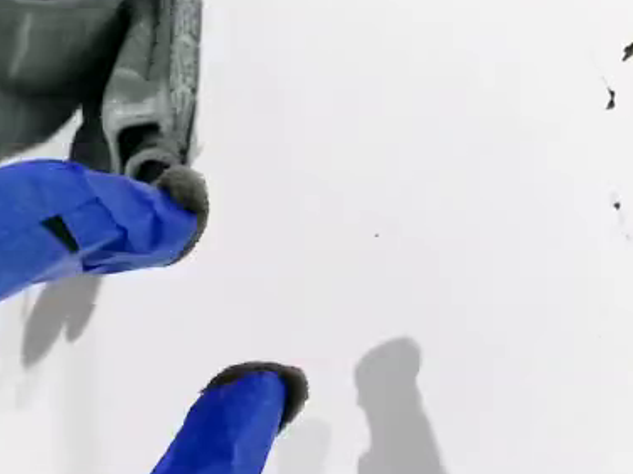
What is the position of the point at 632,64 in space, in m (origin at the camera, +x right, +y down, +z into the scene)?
(0.055, -0.030, 0.134)

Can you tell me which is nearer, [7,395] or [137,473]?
[137,473]

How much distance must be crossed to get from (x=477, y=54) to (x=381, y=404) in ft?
0.261

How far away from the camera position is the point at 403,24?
201 millimetres

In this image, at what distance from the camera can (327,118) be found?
21.8cm

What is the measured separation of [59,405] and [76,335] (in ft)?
0.103

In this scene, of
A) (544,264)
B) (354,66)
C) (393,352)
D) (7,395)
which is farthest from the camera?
(7,395)

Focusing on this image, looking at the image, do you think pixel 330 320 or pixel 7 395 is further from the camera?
pixel 7 395

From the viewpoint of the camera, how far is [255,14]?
28.7cm

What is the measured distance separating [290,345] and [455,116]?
2.79 inches

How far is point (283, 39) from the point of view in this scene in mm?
259

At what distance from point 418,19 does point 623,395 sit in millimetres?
115

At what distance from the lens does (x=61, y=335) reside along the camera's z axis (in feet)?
1.164

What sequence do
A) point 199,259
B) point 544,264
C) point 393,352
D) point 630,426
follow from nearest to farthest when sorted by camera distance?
point 630,426 → point 544,264 → point 393,352 → point 199,259

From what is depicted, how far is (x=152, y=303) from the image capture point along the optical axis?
0.281 metres

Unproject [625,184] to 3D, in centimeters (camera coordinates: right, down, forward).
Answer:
(5.2, -0.9, 12.7)

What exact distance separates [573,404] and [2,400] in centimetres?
35.5

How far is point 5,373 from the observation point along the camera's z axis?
0.410 metres

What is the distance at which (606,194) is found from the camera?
13.0cm

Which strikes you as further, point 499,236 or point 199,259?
point 199,259

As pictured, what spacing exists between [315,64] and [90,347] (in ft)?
0.527

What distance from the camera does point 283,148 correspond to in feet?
0.767

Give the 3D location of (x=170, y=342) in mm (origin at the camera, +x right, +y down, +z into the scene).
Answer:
(-50, 36, 258)
